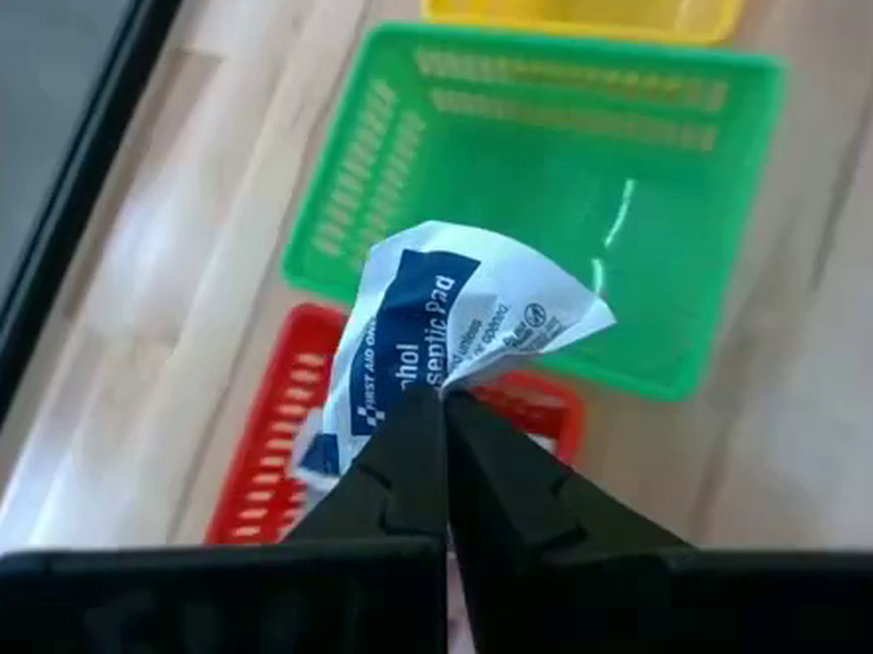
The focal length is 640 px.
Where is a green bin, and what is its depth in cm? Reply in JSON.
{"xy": [568, 142], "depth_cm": 26.9}
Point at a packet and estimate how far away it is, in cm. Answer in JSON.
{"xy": [471, 306], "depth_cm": 10.7}
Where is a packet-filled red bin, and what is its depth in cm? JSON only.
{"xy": [261, 495], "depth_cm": 24.6}
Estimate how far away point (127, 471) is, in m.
0.324
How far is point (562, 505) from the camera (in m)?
0.067
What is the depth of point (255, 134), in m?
0.342
